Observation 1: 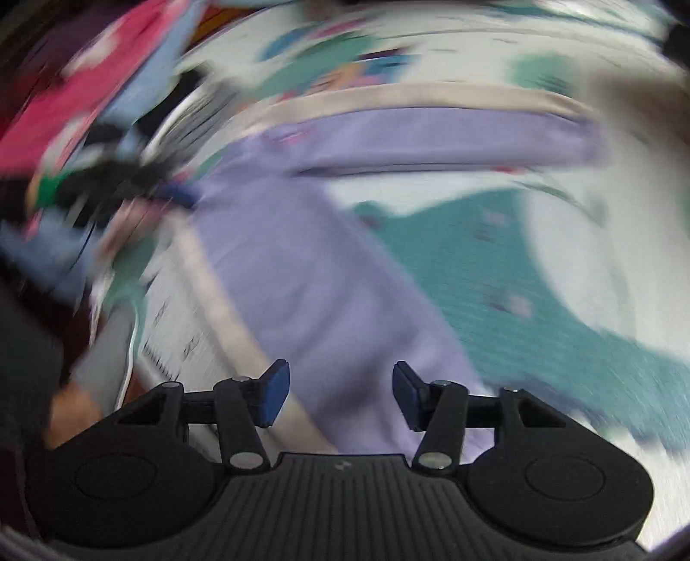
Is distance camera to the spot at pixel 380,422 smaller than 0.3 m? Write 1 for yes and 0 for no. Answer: 1
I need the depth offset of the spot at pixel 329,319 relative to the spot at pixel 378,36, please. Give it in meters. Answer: -0.330 m.
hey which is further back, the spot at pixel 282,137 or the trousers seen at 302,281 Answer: The spot at pixel 282,137.
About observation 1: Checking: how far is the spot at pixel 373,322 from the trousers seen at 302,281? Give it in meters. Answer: 0.079 m.
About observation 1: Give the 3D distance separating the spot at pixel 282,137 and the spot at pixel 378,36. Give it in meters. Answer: 0.439 m.
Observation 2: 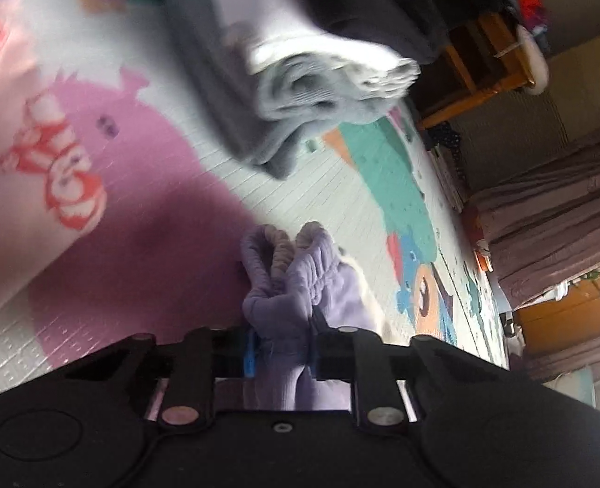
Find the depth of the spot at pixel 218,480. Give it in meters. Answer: 0.046 m.
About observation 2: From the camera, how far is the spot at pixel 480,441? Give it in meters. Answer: 0.052 m.
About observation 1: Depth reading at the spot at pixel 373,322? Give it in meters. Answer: 0.233 m.
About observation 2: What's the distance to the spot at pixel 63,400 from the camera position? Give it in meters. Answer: 0.055 m.
